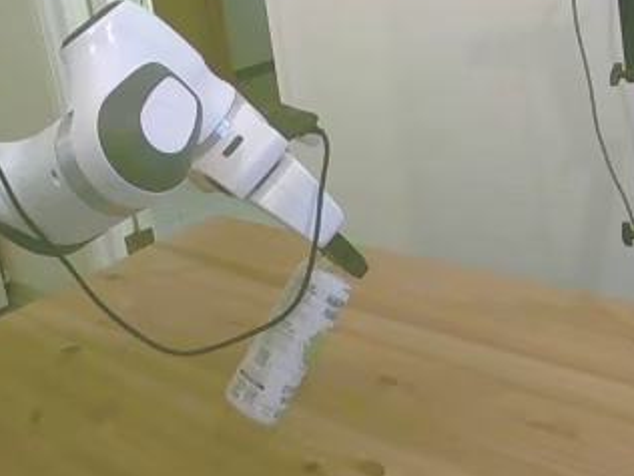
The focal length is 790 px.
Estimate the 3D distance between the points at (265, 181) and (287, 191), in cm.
2.0
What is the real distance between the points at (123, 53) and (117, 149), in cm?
9.1
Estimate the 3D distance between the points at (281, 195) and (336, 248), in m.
0.131
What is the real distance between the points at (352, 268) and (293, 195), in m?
0.156
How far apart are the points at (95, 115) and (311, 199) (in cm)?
18.8
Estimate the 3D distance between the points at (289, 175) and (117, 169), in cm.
14.6
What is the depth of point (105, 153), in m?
0.559
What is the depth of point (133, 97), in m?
0.575
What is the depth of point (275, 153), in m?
0.643
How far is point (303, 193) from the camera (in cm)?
64.8
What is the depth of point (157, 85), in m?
0.594
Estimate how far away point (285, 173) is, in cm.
64.6
